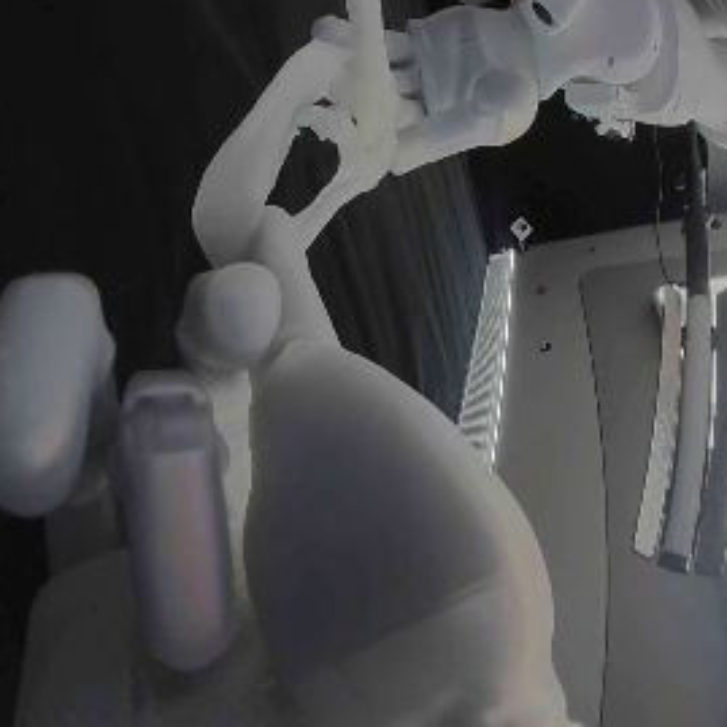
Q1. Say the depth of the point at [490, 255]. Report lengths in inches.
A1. 118.8

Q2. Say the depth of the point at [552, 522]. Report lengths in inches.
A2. 54.4

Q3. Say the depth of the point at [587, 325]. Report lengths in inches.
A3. 80.4

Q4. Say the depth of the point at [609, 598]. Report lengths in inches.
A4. 42.6

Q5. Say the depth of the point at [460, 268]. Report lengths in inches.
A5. 84.6

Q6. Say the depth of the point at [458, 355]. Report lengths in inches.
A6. 79.2

